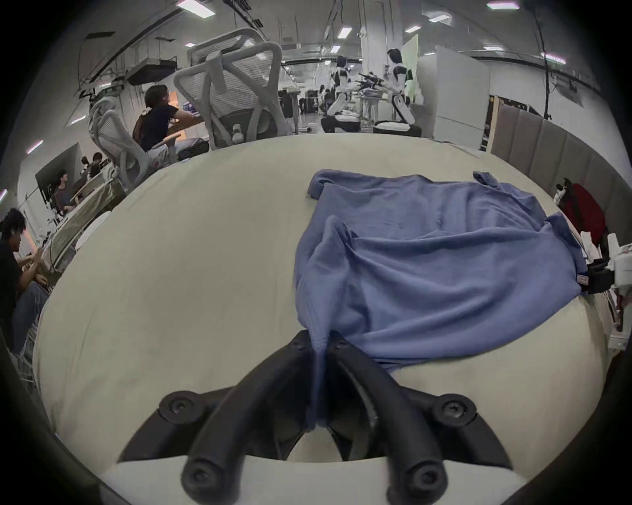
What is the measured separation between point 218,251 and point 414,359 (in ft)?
0.752

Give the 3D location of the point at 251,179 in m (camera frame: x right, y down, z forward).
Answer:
(-0.138, -0.158, 0.366)

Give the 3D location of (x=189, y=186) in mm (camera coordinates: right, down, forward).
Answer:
(-338, -178, 402)

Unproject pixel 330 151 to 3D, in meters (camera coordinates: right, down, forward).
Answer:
(0.039, -0.287, 0.479)

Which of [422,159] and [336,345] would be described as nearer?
[336,345]

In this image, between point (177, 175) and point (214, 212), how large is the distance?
0.472 m

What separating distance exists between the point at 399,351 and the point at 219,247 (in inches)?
8.64

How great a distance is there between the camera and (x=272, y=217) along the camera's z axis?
0.252 m

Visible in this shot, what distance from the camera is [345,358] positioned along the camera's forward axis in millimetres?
79

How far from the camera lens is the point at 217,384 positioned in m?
0.105

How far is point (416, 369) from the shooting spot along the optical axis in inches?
4.20

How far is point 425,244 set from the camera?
0.537ft

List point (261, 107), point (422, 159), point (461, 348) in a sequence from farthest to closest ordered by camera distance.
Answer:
point (261, 107)
point (422, 159)
point (461, 348)

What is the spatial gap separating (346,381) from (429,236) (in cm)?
16.3

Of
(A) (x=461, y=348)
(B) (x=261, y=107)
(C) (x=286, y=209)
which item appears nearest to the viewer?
(A) (x=461, y=348)

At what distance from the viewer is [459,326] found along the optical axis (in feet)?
0.371

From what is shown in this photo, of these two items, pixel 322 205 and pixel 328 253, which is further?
pixel 322 205

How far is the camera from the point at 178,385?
99mm

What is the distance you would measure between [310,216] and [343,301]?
147 mm

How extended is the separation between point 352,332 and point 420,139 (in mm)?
922

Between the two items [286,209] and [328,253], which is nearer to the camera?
[328,253]

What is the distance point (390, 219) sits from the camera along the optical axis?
0.682 ft

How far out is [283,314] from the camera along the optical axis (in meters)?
0.149
